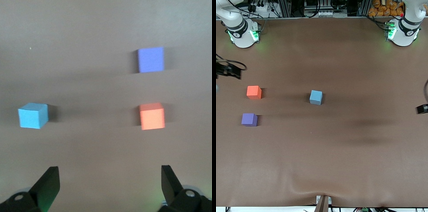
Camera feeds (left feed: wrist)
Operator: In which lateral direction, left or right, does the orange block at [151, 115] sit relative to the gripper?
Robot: right
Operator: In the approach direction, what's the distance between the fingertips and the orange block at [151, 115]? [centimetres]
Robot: ~33.3 cm
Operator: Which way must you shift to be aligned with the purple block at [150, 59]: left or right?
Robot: right
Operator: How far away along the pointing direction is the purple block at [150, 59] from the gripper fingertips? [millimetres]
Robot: ~299 mm
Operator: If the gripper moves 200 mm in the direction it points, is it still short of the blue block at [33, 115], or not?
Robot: yes
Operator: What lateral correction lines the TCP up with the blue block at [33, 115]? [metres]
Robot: left 0.245 m
